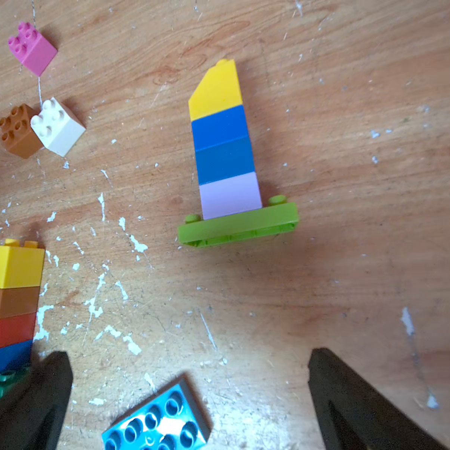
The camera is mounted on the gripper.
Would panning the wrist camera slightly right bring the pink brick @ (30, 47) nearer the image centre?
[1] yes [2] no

[2]

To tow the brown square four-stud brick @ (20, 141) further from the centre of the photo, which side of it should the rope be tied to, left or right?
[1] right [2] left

[2]

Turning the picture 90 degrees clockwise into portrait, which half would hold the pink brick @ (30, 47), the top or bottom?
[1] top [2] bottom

[1]

